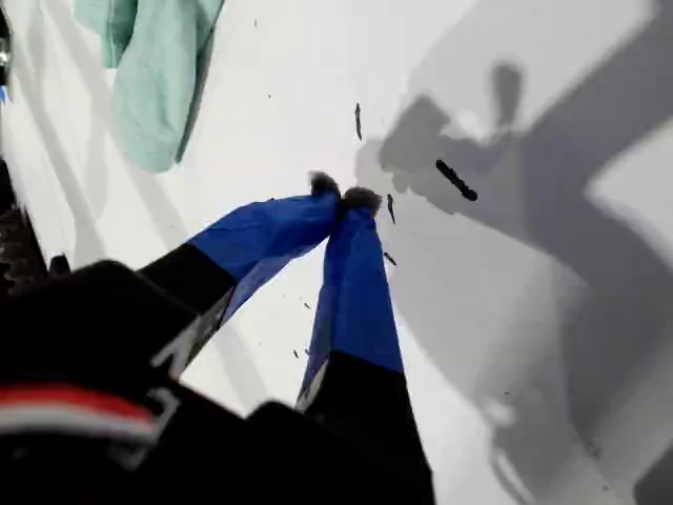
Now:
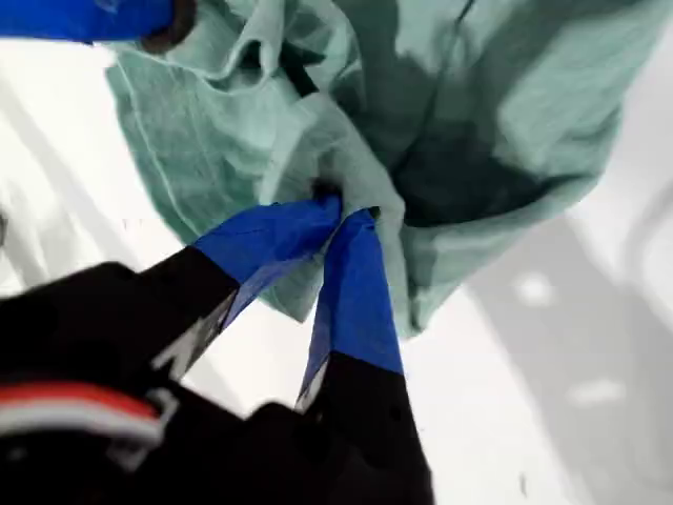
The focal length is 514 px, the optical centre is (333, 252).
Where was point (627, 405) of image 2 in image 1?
out of view
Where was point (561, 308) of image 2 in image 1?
out of view
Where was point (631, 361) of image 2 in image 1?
out of view
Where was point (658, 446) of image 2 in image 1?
[522, 28]
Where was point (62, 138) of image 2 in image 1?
out of view
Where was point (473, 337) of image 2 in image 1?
out of view
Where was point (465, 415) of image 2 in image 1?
[301, 87]
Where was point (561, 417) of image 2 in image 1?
[396, 34]
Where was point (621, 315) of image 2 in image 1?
out of view
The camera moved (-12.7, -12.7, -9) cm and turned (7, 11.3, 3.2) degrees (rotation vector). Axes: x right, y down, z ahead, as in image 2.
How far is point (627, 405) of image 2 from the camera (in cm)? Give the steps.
In image 1: out of view, so can't triangulate
Depth ~ 23.3 cm
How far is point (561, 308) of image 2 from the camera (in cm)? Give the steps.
In image 1: out of view, so can't triangulate
Depth ~ 23.9 cm
